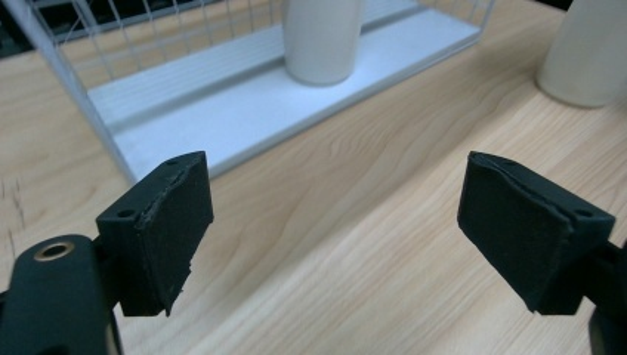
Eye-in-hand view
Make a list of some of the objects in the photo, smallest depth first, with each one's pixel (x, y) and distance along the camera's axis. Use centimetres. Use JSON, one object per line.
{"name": "white cup", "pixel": [321, 37], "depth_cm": 25.2}
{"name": "white cup", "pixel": [586, 62], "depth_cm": 27.7}
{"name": "white wire rack", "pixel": [157, 80], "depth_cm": 29.5}

